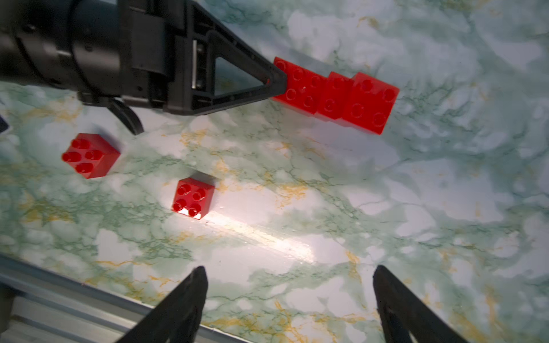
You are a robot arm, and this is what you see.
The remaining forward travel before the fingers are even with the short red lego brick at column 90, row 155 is 112 mm.
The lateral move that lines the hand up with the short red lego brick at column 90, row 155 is 193 mm to the left.
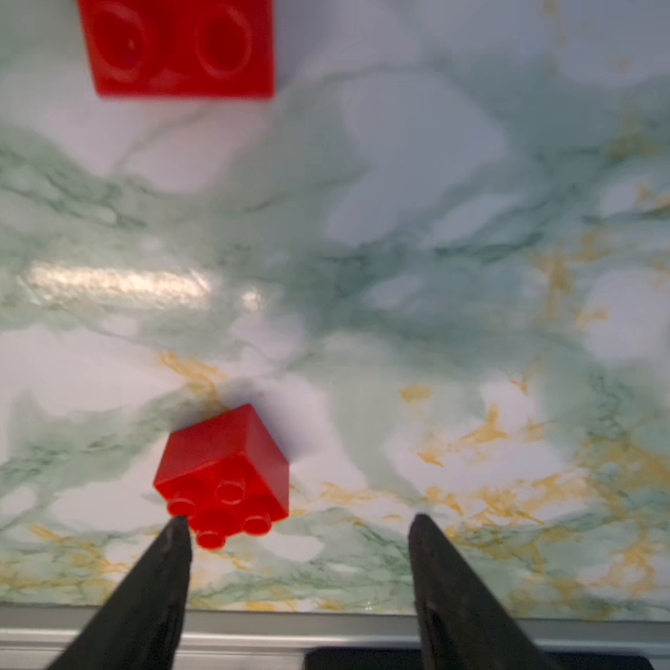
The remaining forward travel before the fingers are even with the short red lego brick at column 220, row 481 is 19 mm.
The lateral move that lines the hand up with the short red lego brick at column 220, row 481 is 20 mm to the left.
